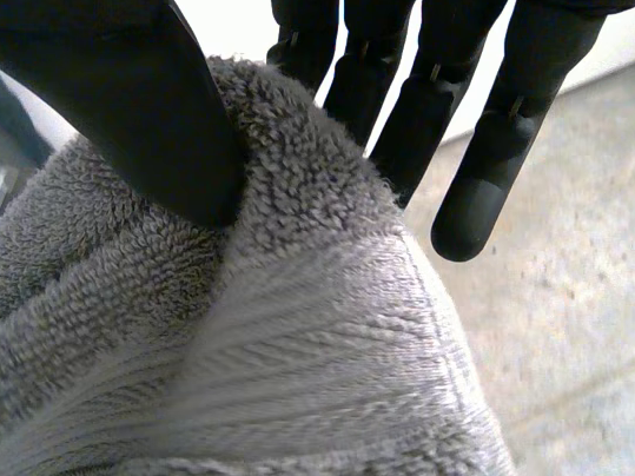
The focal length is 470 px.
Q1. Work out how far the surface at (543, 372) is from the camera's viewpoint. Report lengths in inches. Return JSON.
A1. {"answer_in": 26.1}

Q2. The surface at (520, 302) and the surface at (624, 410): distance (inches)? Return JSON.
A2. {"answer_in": 7.9}

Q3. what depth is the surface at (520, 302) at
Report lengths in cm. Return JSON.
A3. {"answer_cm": 74.0}

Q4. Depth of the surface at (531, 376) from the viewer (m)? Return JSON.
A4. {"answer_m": 0.665}

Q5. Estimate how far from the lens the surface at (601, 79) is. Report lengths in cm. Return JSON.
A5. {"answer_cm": 99.4}

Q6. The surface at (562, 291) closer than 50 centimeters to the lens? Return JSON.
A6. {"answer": false}

